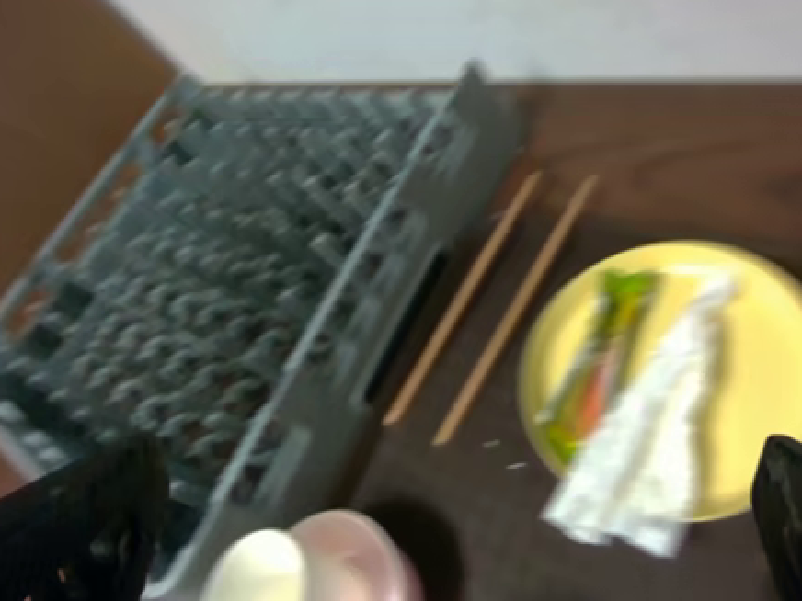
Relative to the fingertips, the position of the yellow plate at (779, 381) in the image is higher.
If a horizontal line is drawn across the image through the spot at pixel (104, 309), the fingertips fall below it.
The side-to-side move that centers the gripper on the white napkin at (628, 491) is 0.10m right.
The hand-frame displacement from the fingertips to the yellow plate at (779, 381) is 0.19m right, 0.14m down and 0.22m forward.
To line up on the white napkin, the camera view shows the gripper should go down.
